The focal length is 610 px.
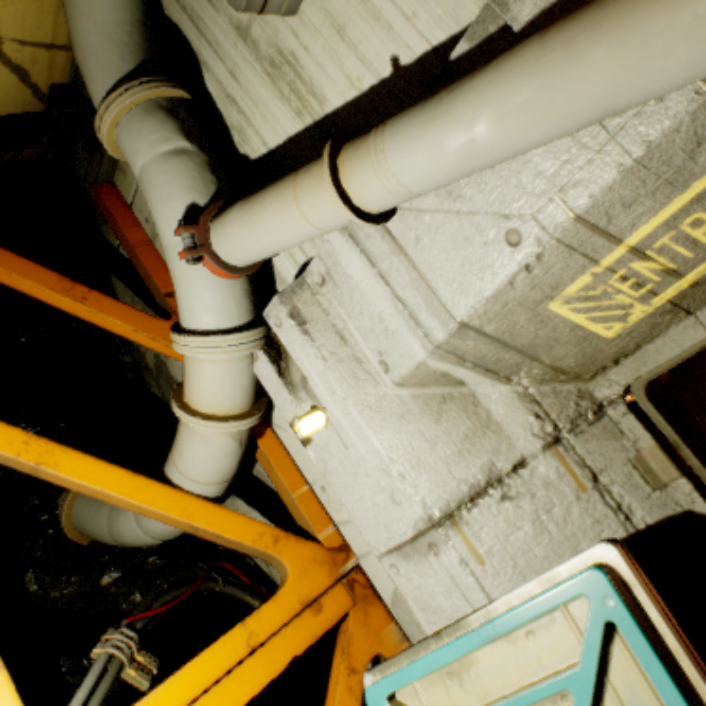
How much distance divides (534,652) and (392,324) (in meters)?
1.66

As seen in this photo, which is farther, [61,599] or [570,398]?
[61,599]

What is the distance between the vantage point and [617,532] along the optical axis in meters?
3.04

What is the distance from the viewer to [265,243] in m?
3.26

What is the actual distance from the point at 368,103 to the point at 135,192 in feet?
9.16

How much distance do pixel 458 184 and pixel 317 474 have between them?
8.92 ft

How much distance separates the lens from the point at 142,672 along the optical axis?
3.81m

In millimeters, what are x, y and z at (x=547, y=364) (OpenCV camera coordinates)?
(984, 50, 3025)

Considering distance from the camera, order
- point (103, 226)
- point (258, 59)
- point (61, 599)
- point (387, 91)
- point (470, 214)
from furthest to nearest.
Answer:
point (103, 226)
point (61, 599)
point (258, 59)
point (387, 91)
point (470, 214)

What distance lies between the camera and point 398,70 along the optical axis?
297 cm

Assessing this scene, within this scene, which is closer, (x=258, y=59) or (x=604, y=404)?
(x=604, y=404)

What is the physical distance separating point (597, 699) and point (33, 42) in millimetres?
5721

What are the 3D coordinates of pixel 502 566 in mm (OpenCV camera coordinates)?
(777, 1094, 3174)

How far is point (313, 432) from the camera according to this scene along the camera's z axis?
11.8 ft

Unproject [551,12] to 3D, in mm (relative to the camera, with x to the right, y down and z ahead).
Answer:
(722, -1237, 2109)

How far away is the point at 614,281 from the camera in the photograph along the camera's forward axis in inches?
100

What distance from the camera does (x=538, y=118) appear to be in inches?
77.4

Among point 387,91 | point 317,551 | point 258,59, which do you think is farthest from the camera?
point 317,551

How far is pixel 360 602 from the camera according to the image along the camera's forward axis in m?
4.46

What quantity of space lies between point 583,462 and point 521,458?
308mm

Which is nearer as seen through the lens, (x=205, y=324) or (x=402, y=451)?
(x=402, y=451)

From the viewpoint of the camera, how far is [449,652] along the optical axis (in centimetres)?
298

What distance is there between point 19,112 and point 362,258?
155 inches
